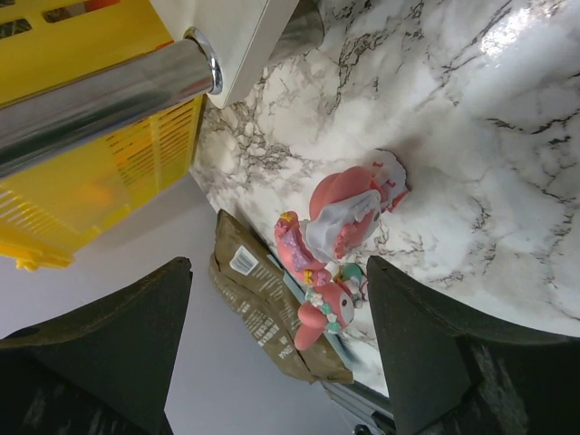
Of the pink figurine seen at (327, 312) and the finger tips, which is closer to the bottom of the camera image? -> The pink figurine seen at (327, 312).
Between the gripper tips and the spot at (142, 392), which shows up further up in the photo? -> The gripper tips.
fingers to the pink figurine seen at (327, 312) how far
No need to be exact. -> Roughly 6in.
